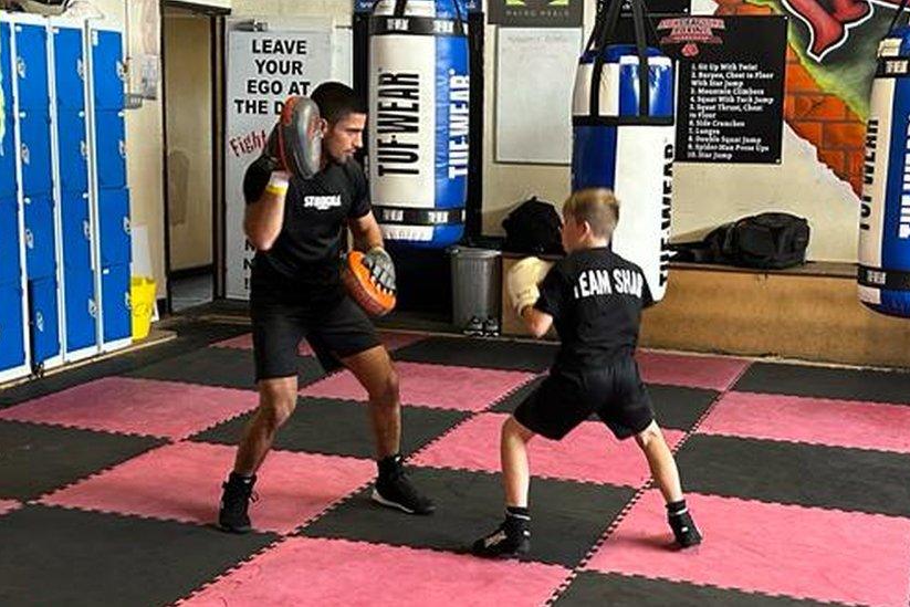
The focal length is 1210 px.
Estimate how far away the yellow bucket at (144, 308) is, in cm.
729.7
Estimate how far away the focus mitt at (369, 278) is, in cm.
400.4
